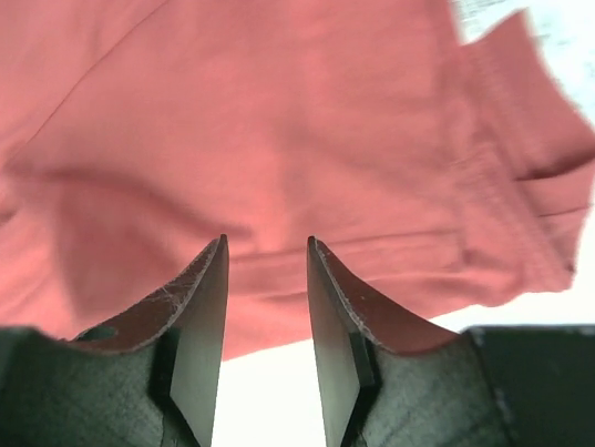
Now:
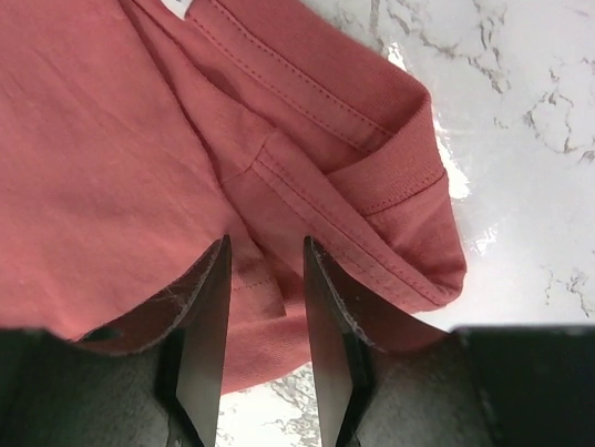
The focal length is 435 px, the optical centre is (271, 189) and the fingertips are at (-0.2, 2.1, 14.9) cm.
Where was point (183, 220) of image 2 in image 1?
[409, 184]
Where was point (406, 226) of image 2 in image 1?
[556, 231]
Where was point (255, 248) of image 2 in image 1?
[453, 219]
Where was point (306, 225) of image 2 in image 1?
[494, 212]
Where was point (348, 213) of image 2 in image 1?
[523, 212]
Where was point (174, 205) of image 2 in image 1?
[407, 172]
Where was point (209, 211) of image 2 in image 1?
[429, 182]
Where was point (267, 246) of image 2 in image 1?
[463, 220]
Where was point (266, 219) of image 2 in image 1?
[468, 200]
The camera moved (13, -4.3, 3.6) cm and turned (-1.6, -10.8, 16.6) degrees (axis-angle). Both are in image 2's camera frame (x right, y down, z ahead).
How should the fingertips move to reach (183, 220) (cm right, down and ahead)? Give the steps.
Same point in image 1: (409, 184)
Lens distortion: small
Without the rotation = (409, 184) rotated by (1.6, 10.8, -16.6) degrees = (496, 116)
Shift in x = 496 - 183 = 313 px
Pixels from centre = 496 - 271 = 225 px
Depth = (focal length * move right - pixels from centre * move ahead) / shift = (435 * 13 - 225 * 3.6) / 313 = (5655 - 810) / 313 = 4845 / 313 = 15.5 cm
Right of the camera = (x - centre x) * depth / focal length = (183 - 271) * 15.5 / 435 = -3.1 cm
Down from the camera = (y - centre y) * depth / focal length = (220 - 189) * 15.5 / 435 = 1.1 cm
Offset = (right, down, depth) - fingertips = (-3.1, 1.1, 15.5) - (-0.2, 2.1, 14.9) = (-2.9, -1.0, 0.6) cm
If I closed now, would that point be between the fingertips? maybe
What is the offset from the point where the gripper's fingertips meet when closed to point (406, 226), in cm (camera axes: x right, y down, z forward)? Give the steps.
Same point in image 1: (556, 231)
Lens distortion: small
Without the rotation = (556, 231) rotated by (1.6, 10.8, -16.6) degrees = (689, 115)
Shift in x = 689 - 406 = 283 px
Pixels from centre = 689 - 271 = 418 px
Depth = (focal length * move right - pixels from centre * move ahead) / shift = (435 * 13 - 418 * 3.6) / 283 = (5655 - 1504.8) / 283 = 4150.2 / 283 = 14.7 cm
Right of the camera = (x - centre x) * depth / focal length = (406 - 271) * 14.7 / 435 = 4.6 cm
Down from the camera = (y - centre y) * depth / focal length = (226 - 189) * 14.7 / 435 = 1.3 cm
Offset = (right, down, depth) - fingertips = (4.6, 1.3, 14.7) - (-0.2, 2.1, 14.9) = (4.8, -0.8, -0.2) cm
If I closed now, would that point be between the fingertips? maybe
